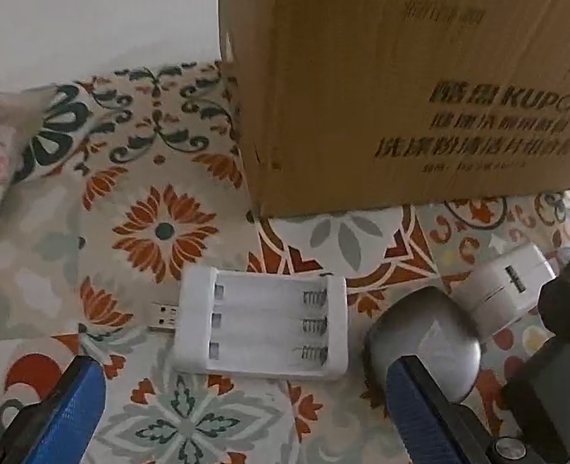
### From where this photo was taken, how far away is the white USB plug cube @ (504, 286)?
17.0 cm

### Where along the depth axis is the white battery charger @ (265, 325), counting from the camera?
19.0 cm

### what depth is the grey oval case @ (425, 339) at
17.2 cm

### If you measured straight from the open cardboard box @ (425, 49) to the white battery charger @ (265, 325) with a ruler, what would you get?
13.2 cm

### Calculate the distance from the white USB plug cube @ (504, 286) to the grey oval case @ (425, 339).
4.2 cm

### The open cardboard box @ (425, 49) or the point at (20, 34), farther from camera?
the point at (20, 34)

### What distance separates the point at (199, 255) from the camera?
21.2 cm

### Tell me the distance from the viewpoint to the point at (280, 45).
13.2 cm

